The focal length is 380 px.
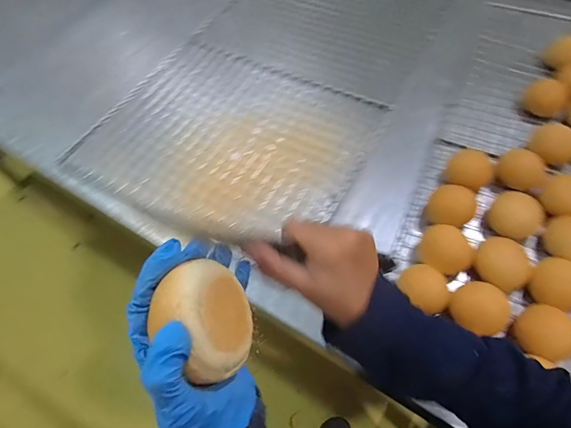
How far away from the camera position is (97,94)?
1075 mm

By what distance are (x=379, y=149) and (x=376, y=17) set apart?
1.445 ft

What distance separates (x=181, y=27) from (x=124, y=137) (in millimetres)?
514

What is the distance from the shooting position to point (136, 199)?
0.728 metres

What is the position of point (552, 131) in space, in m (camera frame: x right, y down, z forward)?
(0.491, -0.152, 0.682)

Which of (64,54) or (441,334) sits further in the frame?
(64,54)

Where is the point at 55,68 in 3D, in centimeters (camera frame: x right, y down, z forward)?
(-65.1, -41.4, 109.9)

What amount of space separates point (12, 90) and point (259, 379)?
1120 mm

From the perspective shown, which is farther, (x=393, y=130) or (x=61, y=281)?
(x=61, y=281)

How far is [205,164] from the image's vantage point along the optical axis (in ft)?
2.444

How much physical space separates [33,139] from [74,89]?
18.6 centimetres

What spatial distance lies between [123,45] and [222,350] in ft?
3.784

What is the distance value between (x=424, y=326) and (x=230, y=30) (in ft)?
2.883

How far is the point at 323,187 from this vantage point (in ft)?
2.230

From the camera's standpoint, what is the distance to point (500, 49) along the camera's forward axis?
86.7 centimetres

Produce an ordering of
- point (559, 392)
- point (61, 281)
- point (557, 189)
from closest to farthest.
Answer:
point (559, 392)
point (557, 189)
point (61, 281)

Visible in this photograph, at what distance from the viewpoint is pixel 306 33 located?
95.2cm

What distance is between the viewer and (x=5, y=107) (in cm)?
104.4

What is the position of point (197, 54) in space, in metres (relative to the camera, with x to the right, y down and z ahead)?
(-0.208, -0.380, 0.911)

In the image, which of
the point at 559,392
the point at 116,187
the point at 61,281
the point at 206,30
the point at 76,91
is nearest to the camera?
the point at 559,392

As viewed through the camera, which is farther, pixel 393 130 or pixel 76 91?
pixel 76 91

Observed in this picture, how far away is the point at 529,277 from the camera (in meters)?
0.566

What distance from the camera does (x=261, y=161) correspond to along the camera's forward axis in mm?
729
